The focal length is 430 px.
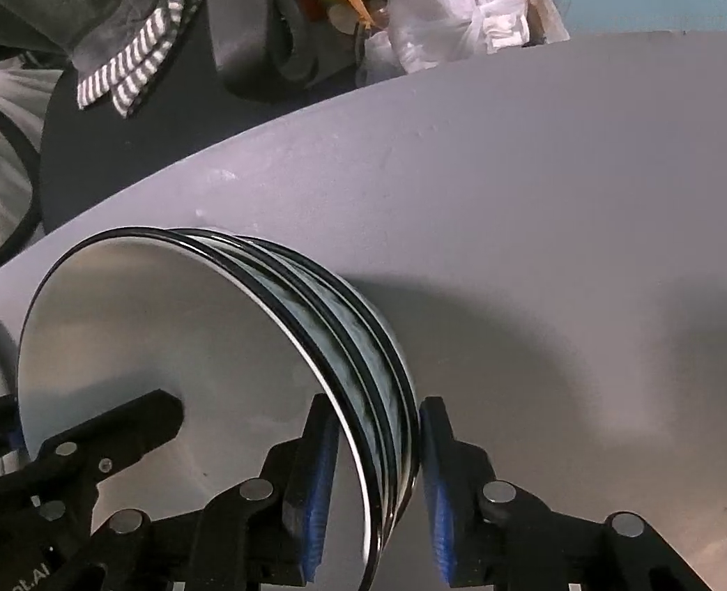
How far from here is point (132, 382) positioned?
0.13 metres

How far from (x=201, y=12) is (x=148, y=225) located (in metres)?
0.40

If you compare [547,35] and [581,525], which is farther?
[547,35]

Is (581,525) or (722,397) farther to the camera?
(722,397)

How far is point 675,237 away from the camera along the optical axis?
0.417 ft

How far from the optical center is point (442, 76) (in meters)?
0.15

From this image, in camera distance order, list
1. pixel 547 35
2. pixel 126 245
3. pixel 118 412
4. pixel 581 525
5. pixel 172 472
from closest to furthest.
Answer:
pixel 581 525 → pixel 126 245 → pixel 118 412 → pixel 172 472 → pixel 547 35

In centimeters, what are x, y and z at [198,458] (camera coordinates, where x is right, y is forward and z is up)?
(-6.1, 14.1, -5.9)

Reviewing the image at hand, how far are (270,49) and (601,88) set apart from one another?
0.20 meters

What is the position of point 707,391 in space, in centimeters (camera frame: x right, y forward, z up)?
(13.5, 12.6, -3.7)

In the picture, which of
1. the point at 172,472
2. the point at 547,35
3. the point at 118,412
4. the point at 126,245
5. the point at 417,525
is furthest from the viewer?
the point at 547,35

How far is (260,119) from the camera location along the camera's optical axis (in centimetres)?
40.9

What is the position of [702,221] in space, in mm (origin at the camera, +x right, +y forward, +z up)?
(127, 123, 29)

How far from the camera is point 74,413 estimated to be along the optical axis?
0.363 ft

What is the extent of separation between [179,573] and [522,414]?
0.421ft

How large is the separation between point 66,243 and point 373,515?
240 millimetres

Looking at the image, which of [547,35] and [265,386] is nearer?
[265,386]

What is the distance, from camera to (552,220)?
141mm

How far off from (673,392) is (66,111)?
29.51 inches

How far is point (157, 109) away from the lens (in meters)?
0.45

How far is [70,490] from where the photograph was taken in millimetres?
81

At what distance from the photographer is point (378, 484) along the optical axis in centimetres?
7.1

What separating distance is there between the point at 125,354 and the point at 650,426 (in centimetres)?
19.0
